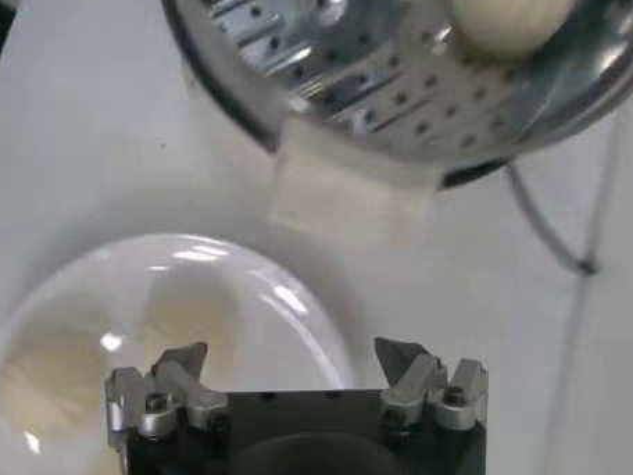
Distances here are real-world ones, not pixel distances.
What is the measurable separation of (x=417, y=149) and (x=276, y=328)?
197 millimetres

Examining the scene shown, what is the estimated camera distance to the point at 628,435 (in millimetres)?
410

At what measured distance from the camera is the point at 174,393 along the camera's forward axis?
0.156 meters

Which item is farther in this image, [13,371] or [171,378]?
[13,371]

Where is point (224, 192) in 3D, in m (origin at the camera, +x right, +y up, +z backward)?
(-0.086, 0.041, -0.418)

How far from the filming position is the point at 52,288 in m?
0.352

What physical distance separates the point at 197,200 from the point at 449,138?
0.223 m

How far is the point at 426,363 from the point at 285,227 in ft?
0.856

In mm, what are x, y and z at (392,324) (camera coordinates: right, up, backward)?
(71, -82, -439)

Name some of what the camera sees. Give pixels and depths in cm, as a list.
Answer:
- plate (250, 289): 39.7 cm
- baozi (510, 14): 28.3 cm
- steamer (389, 71): 30.3 cm

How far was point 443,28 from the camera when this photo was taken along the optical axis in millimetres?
313

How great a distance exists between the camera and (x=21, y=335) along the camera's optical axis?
0.345 m

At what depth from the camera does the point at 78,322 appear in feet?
1.194

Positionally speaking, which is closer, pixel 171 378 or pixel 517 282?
pixel 171 378

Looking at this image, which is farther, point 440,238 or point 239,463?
point 440,238

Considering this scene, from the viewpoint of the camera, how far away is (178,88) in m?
0.419

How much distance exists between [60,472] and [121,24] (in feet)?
1.306

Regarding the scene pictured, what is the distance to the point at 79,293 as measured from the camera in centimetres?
36.2
